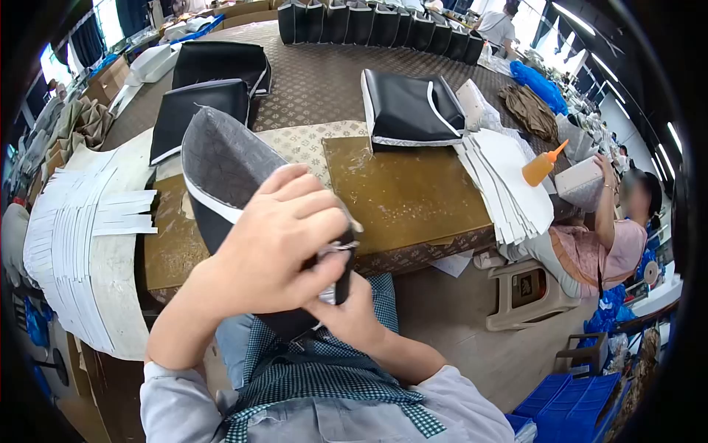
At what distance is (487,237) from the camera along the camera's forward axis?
21.35 inches

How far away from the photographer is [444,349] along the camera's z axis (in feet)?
3.643

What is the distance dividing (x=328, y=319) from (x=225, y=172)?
320 millimetres

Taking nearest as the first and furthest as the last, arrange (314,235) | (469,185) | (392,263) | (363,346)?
1. (314,235)
2. (363,346)
3. (392,263)
4. (469,185)

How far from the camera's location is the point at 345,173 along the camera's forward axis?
0.518 meters

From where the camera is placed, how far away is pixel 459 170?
0.586 meters

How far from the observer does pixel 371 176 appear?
0.526 metres

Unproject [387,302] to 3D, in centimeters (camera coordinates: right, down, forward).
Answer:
(11.1, 21.5, 56.8)

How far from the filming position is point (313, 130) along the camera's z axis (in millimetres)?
584

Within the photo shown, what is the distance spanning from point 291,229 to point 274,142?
0.496 metres

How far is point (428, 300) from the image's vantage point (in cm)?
116.6

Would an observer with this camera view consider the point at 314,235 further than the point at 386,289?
No

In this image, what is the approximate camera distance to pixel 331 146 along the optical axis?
1.800 feet

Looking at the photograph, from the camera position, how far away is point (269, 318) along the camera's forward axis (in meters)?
0.525

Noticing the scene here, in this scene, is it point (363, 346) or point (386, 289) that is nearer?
point (363, 346)

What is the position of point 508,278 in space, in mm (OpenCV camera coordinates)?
(981, 343, 1066)

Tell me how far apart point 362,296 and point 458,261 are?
3.452 ft

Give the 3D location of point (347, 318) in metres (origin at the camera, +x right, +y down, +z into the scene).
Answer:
(0.002, 0.110, 0.241)

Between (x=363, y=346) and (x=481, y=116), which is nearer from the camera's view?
(x=363, y=346)

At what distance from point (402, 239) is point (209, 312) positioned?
0.388 meters

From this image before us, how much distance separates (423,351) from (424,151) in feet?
1.689

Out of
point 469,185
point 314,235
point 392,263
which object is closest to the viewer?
point 314,235

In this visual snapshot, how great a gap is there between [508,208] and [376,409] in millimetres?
574
